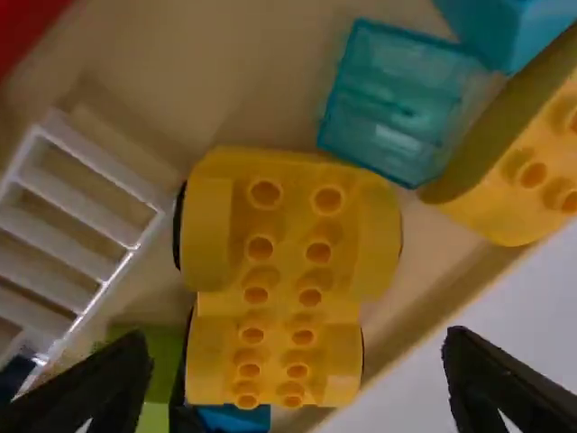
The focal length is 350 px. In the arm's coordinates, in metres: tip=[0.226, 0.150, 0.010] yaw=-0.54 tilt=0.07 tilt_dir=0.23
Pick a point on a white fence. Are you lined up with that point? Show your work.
White fence: at (77, 204)
Where the gripper would land: (295, 310)
Error right in the image: about -0.063 m
Error up in the image: about 0.035 m
Image right, in the arm's axes = (cos(yaw), sin(yaw)) = (cos(-0.54), sin(-0.54)) = (0.858, -0.514)
Image up, in the arm's axes = (-sin(yaw), cos(yaw)) = (0.514, 0.858)
Move = error right * image right + error up * image up = -0.063 * (0.858, -0.514) + 0.035 * (0.514, 0.858) = (-0.036, 0.062) m
Target = tip + move = (0.226, 0.150) + (-0.036, 0.062) = (0.190, 0.212) m
Distance to move = sqrt((-0.036)^2 + 0.062^2) = 0.072 m
Lined up (within 0.02 m)? 0.072 >= 0.02, so no
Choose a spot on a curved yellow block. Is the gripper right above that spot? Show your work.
Curved yellow block: at (532, 171)
Where the gripper would land: (295, 310)
Error right in the image: about 0.065 m
Error up in the image: about 0.044 m
Image right, in the arm's axes = (cos(yaw), sin(yaw)) = (cos(-0.54), sin(-0.54)) = (0.858, -0.514)
Image up, in the arm's axes = (-sin(yaw), cos(yaw)) = (0.514, 0.858)
Move = error right * image right + error up * image up = 0.065 * (0.858, -0.514) + 0.044 * (0.514, 0.858) = (0.078, 0.004) m
Target = tip + move = (0.226, 0.150) + (0.078, 0.004) = (0.304, 0.154) m
Distance to move = sqrt(0.078^2 + 0.004^2) = 0.078 m
Lined up (within 0.02 m)? 0.078 >= 0.02, so no
